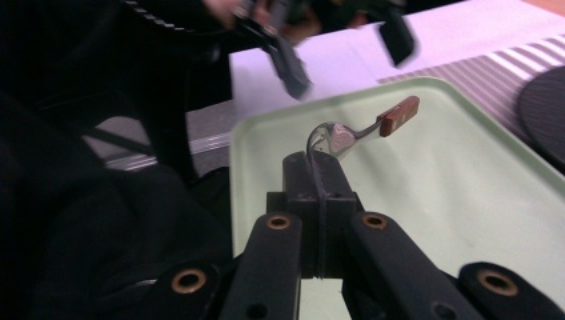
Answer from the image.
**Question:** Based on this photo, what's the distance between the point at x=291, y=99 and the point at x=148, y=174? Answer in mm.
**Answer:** 206 millimetres

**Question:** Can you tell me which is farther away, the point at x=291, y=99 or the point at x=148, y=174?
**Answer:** The point at x=291, y=99

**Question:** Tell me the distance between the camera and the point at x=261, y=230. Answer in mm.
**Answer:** 71 millimetres

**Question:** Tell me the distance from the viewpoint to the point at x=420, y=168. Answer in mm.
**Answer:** 276 millimetres

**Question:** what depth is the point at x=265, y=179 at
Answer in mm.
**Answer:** 301 millimetres

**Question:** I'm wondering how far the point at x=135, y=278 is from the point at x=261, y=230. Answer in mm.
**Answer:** 188 millimetres

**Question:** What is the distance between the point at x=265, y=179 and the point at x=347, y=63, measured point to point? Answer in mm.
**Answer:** 249 millimetres

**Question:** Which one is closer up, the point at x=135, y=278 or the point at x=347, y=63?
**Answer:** The point at x=135, y=278

